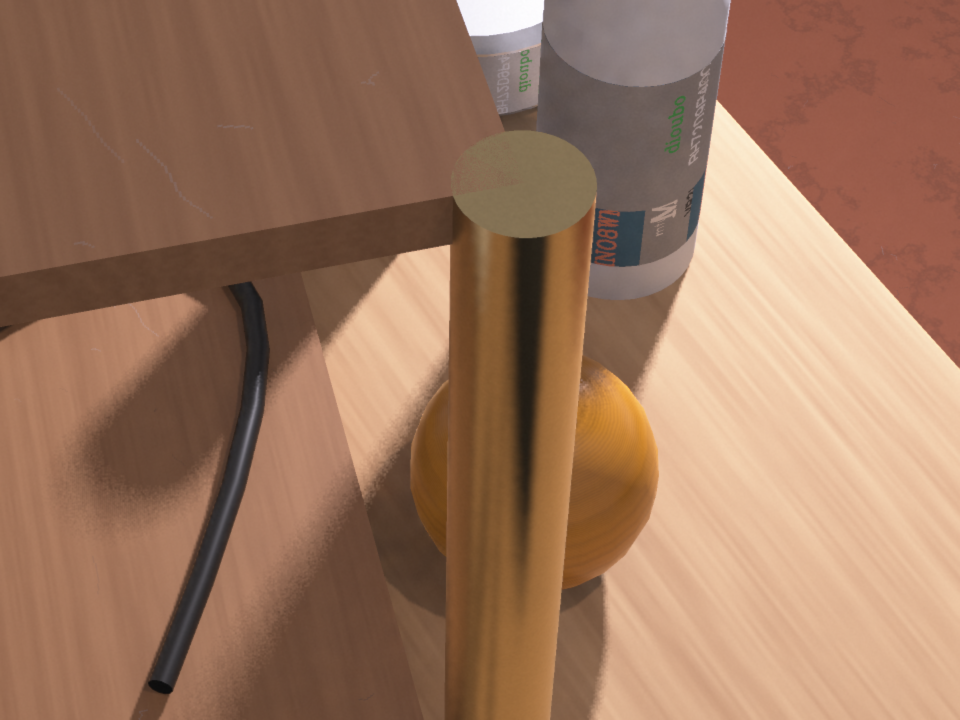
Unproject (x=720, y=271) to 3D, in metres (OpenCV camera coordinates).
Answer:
(0.071, -0.026, 0.656)

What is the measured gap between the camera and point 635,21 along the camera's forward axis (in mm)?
566

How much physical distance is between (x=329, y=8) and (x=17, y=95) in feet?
0.157

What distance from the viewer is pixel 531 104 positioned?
689 mm

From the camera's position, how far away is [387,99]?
0.320m

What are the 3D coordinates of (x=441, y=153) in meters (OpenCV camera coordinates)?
(-0.005, -0.029, 0.314)

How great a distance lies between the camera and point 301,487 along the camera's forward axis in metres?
0.591

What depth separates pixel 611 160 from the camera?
23.74 inches

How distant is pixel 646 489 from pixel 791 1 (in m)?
1.369

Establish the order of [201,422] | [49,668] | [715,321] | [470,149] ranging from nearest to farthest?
[470,149] < [49,668] < [201,422] < [715,321]

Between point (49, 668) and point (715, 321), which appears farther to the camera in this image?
point (715, 321)

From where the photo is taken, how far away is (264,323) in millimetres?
619

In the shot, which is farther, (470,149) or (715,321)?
(715,321)

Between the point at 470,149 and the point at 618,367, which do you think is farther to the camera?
the point at 618,367

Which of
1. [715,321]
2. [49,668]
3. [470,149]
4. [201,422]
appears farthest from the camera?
[715,321]

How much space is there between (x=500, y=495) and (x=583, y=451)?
19.4 cm

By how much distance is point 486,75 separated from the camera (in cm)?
67.4

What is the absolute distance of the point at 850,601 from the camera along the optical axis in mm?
586

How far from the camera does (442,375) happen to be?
2.068ft

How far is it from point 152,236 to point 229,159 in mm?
17

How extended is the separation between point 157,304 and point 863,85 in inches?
49.73

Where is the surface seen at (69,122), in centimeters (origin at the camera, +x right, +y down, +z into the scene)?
(-5.8, -3.4, 31.6)

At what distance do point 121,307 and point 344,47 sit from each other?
0.314m
